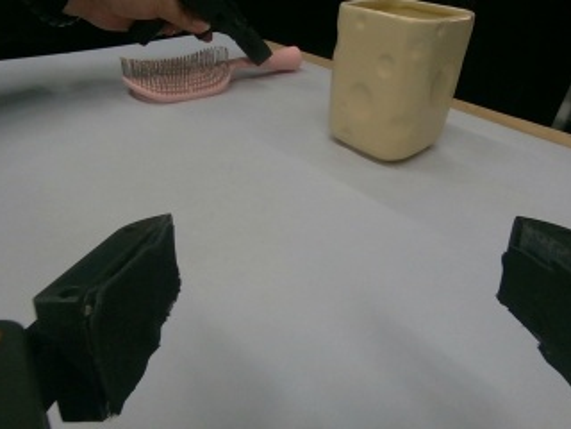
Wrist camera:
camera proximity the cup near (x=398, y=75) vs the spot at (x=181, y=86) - The cup near (x=398, y=75)
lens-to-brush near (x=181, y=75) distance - 43 cm
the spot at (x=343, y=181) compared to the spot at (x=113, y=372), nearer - The spot at (x=113, y=372)
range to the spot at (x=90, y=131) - 35 cm
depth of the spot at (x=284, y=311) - 19 cm
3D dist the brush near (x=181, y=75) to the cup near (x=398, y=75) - 26 cm
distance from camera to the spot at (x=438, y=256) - 23 cm
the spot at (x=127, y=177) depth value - 29 cm
